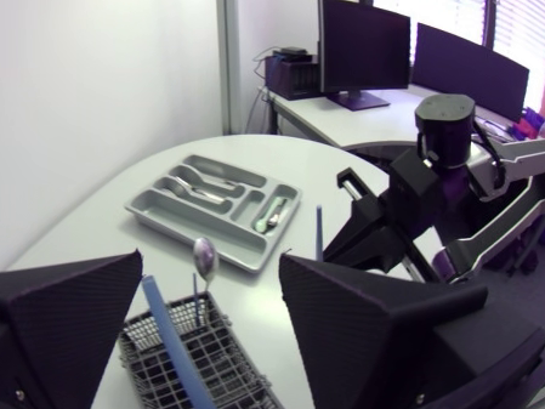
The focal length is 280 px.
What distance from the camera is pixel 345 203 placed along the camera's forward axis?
0.739 metres

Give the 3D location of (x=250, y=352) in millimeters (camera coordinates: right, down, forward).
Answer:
(-27, 250, 418)

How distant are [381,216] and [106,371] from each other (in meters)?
0.474

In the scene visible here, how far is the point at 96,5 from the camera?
493mm

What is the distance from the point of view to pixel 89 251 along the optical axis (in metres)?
0.535

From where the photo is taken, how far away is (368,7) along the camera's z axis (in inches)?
40.37

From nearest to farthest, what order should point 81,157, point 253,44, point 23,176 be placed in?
point 23,176
point 81,157
point 253,44

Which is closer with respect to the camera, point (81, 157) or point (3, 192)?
point (3, 192)

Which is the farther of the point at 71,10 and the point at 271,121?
the point at 271,121

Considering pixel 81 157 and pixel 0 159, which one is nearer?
pixel 0 159

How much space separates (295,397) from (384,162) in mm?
2190

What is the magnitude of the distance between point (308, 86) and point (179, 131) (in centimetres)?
72.8

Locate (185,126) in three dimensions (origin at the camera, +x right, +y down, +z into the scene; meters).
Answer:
(-0.366, -0.332, 1.095)

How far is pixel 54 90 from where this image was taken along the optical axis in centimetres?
48.2

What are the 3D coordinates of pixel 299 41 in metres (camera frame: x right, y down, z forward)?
(0.245, -1.184, 1.778)

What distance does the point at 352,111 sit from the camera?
1.305m

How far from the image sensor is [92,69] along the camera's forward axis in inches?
22.78

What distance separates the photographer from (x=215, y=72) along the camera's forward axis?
1.193 m

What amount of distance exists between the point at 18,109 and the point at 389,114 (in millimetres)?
1531

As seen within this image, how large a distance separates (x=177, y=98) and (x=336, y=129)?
0.668 m

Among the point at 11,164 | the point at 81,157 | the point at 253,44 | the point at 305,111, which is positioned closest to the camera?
the point at 11,164

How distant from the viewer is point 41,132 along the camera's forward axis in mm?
487

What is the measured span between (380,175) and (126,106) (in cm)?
85.6
